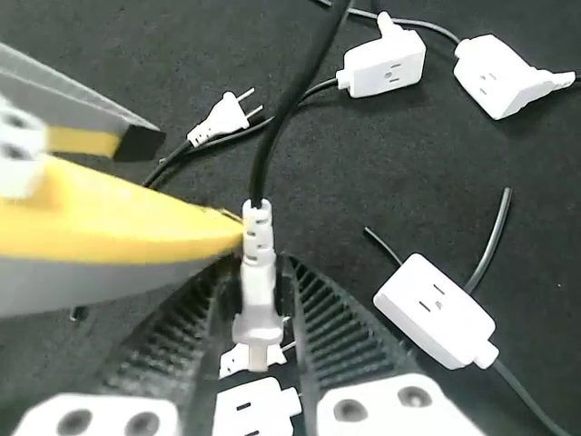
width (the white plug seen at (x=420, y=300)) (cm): 3
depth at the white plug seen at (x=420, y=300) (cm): 19
